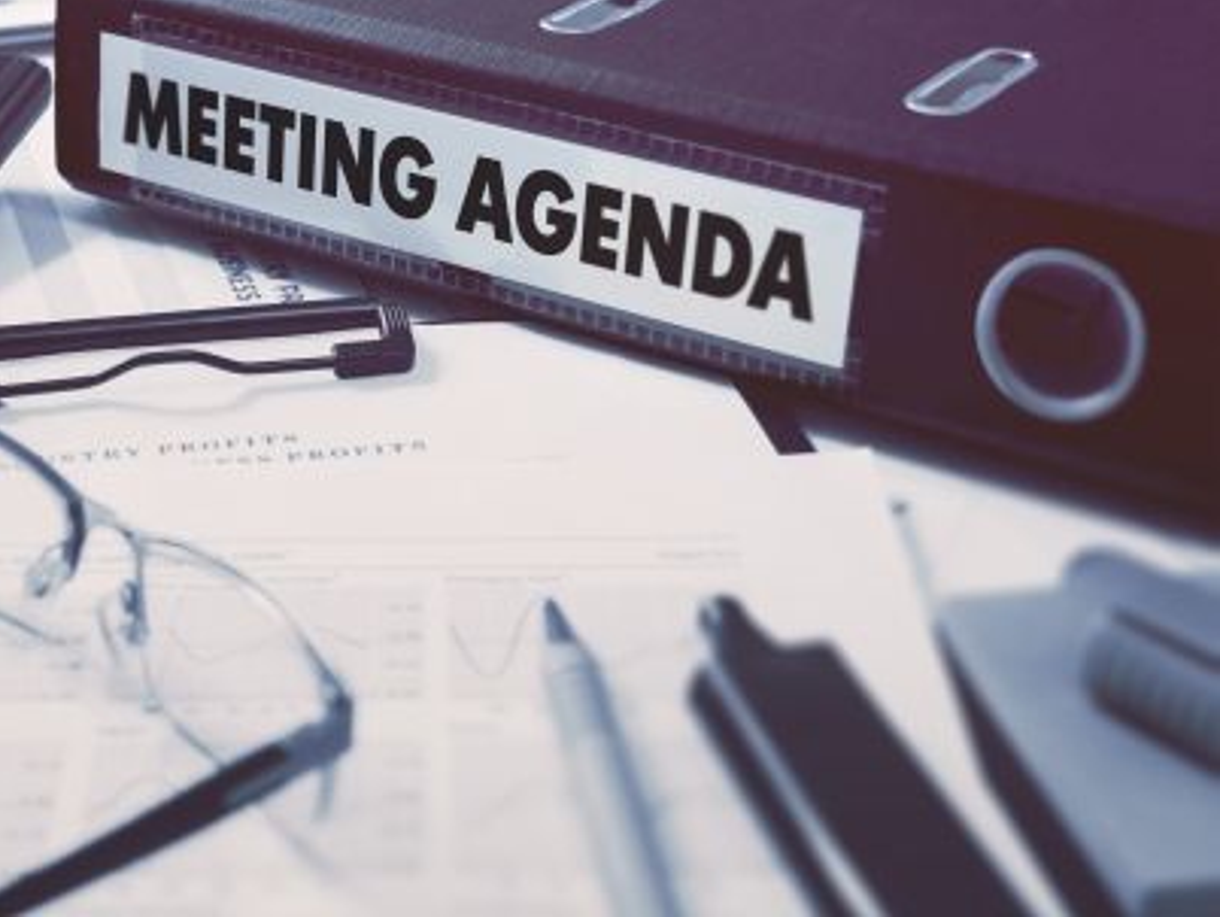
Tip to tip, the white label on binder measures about 17.5 centimeters.
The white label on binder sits 64.3 centimeters from the camera.
